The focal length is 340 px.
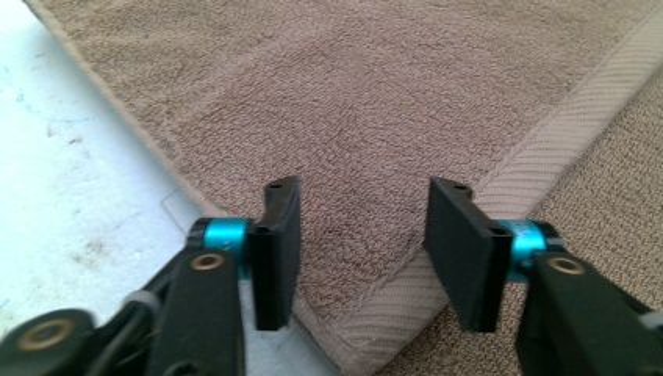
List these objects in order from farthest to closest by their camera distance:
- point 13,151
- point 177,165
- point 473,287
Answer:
1. point 13,151
2. point 177,165
3. point 473,287

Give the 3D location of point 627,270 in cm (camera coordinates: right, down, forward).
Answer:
(8.5, 2.4, 9.7)

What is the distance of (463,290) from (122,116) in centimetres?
14.3

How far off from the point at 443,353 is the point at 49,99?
197 millimetres

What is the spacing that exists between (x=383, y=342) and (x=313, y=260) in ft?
0.095

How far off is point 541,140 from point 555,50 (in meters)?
0.068

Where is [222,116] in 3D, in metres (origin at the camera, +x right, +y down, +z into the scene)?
(-0.044, -0.029, 0.138)

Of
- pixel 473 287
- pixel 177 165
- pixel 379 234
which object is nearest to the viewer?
pixel 473 287

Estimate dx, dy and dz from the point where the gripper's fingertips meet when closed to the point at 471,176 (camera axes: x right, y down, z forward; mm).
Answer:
(40, -12, 6)

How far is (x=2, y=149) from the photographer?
146 millimetres

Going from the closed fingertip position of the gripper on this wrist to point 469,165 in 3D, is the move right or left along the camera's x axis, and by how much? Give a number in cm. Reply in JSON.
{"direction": "right", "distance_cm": 4.0}

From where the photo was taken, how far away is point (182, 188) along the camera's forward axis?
12.4 cm

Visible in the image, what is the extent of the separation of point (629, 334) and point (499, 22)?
16.8 cm

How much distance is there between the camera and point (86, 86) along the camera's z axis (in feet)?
0.531

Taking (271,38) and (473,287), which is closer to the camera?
(473,287)

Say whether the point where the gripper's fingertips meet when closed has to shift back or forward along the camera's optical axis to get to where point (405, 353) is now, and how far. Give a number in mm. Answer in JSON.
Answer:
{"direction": "back", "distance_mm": 25}

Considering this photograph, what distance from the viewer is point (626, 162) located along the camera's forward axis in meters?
0.124

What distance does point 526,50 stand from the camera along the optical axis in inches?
6.51

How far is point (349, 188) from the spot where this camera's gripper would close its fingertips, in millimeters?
8

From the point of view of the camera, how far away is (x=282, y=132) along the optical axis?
0.437ft

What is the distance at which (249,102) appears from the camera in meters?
0.143

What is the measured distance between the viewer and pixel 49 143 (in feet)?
0.482

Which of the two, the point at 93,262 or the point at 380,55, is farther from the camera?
the point at 380,55

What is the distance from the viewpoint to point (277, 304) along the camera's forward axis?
7.3cm

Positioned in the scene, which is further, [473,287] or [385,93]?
[385,93]

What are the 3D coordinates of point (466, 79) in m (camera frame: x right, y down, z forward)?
(0.062, -0.050, 0.155)

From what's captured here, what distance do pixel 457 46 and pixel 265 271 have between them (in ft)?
0.490
